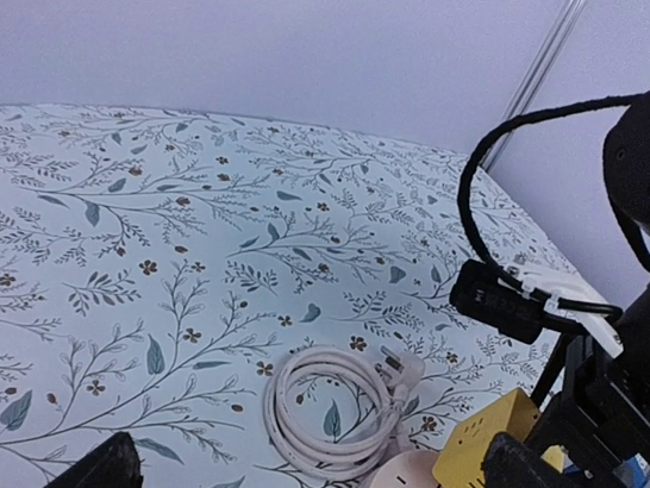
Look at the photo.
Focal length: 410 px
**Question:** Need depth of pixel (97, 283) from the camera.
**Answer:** 29.8 cm.

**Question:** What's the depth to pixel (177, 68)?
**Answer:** 52.4 cm.

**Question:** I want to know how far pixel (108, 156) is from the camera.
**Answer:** 42.7 cm.

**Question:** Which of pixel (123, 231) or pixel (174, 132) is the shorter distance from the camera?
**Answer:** Pixel (123, 231).

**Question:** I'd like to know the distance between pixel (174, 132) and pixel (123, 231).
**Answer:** 21.7 cm.

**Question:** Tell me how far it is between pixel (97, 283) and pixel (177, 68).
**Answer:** 36.7 cm.

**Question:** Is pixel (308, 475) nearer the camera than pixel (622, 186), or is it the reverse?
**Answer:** Pixel (622, 186).

